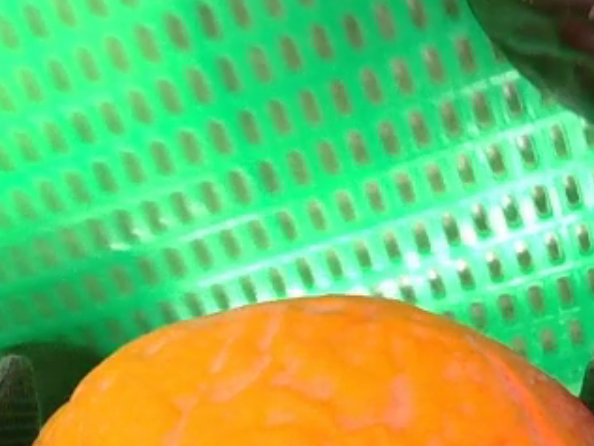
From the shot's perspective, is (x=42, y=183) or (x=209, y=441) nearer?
(x=209, y=441)

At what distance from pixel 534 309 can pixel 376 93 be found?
62 mm

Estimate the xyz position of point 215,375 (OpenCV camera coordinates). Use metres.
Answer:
(-0.008, 0.014, 0.073)

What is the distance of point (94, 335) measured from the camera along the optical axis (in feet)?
0.574

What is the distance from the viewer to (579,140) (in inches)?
6.04

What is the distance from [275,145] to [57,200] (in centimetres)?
5.0

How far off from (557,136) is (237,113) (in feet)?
0.219

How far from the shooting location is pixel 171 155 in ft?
0.516

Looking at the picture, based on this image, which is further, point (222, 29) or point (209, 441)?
point (222, 29)

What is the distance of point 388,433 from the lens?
66 millimetres

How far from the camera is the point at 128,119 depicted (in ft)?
0.507

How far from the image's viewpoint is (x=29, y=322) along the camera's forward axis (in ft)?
0.572

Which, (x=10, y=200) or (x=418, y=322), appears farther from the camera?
(x=10, y=200)

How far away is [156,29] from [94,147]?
2.9cm

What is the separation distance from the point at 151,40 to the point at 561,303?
0.106 metres

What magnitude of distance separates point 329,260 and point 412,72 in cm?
4.6

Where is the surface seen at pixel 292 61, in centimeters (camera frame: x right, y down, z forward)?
(-0.1, -3.3, 14.7)

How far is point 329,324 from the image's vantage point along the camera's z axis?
77 millimetres

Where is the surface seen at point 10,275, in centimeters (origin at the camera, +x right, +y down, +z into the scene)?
(-6.5, 1.2, 16.9)

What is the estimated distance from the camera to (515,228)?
0.161m

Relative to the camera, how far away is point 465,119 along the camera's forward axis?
152 mm
